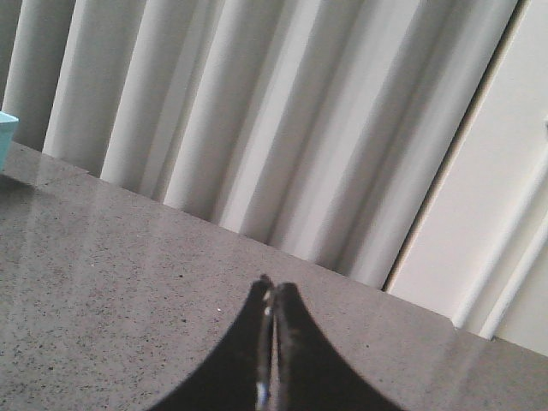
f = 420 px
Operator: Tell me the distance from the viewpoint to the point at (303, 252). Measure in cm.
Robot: 73.5 cm.
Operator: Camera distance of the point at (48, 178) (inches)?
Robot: 26.2 in.
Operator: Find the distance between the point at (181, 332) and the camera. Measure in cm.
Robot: 42.6 cm.
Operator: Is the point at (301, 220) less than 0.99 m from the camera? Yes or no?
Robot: Yes.
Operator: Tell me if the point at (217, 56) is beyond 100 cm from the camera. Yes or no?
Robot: No.
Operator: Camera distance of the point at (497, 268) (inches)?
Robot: 25.9 in.
